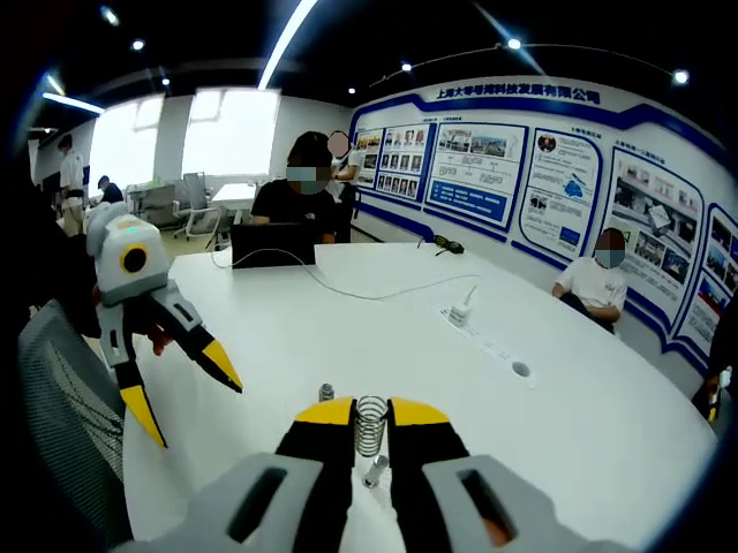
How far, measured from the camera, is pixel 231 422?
20.3 centimetres

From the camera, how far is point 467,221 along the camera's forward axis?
7.742ft

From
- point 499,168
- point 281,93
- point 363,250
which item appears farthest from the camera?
point 281,93

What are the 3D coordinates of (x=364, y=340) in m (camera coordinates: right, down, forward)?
(-0.013, 0.090, 0.389)

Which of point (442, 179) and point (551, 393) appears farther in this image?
point (442, 179)

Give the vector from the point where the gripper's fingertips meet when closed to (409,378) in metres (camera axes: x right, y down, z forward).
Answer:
(0.048, 0.070, 0.197)

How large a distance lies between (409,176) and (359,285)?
2.88m

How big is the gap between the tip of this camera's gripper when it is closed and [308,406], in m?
0.17

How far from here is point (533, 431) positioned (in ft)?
0.77

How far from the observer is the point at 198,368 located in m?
0.26

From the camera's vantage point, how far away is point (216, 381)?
0.25 metres

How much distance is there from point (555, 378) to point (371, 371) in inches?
13.87

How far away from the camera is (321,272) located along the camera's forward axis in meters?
0.61

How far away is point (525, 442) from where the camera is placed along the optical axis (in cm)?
22.0

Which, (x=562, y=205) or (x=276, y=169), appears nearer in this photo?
(x=562, y=205)

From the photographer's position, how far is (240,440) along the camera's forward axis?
18.6 cm

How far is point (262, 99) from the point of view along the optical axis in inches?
123.30

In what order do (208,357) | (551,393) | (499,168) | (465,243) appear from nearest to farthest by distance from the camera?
(208,357) → (551,393) → (499,168) → (465,243)

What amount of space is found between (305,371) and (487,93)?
2.89 m

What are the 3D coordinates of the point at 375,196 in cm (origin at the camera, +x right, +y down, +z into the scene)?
(4.1, -143.2, 373.5)

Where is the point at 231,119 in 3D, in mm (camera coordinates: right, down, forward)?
(-2526, -2965, 3020)

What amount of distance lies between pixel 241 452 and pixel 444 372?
11.64 inches

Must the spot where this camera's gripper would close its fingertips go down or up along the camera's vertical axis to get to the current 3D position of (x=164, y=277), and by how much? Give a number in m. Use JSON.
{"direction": "up", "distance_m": 0.070}

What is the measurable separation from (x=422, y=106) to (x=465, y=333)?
329.5 centimetres

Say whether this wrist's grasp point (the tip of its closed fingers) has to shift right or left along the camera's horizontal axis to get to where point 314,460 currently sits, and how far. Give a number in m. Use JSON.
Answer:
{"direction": "left", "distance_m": 0.021}

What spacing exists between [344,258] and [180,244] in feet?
10.63

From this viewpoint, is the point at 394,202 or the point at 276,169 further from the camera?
the point at 276,169
